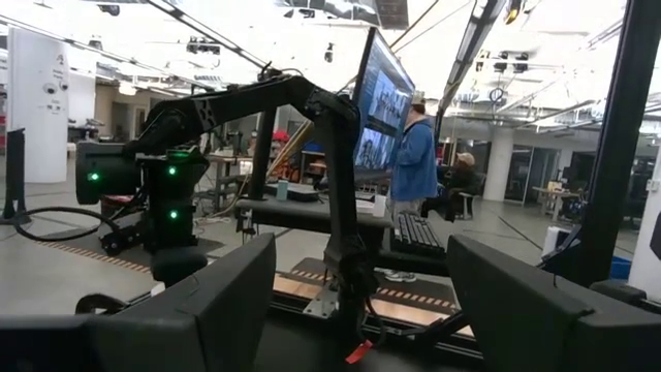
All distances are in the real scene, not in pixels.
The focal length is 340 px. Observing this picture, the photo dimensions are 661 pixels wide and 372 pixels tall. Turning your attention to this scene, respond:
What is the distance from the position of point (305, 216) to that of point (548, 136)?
17.492 feet

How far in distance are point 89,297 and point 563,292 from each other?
2.275 ft

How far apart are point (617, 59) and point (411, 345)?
534 millimetres

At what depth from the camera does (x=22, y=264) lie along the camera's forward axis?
7.919 feet

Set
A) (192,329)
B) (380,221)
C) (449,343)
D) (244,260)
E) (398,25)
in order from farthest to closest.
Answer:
(398,25) → (380,221) → (449,343) → (244,260) → (192,329)

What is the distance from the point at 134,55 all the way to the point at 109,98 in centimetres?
79.4

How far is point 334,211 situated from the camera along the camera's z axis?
0.57m

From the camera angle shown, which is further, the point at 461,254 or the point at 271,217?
the point at 271,217

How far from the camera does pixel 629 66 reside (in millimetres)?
451

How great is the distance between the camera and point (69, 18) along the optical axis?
4.57 m

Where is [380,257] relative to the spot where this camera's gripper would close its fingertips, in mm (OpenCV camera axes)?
(119, 170, 810)

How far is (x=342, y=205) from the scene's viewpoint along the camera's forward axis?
559 mm

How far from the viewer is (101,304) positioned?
557 mm

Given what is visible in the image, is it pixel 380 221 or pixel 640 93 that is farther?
pixel 380 221

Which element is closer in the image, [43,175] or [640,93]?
[640,93]

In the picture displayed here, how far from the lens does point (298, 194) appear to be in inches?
41.97

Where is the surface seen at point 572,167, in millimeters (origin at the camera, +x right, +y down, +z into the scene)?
(3541, -314, 4899)

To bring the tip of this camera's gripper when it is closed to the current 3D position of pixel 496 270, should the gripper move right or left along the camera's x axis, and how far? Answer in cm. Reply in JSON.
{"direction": "right", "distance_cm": 2.9}

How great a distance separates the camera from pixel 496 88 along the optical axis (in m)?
4.90

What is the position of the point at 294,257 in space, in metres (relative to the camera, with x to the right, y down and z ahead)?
(-0.368, 0.655, 3.195)

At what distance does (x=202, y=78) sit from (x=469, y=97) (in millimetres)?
4139

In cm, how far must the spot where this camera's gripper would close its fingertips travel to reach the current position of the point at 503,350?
4.8

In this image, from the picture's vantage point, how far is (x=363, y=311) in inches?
23.84

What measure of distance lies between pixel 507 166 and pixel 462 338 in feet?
17.25

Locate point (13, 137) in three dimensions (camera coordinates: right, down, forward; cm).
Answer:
(-305.0, -48.8, 315.9)

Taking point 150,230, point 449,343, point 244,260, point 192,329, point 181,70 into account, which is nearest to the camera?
point 192,329

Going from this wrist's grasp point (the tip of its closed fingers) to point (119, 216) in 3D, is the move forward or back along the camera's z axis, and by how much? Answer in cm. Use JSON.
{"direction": "forward", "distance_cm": 30.2}
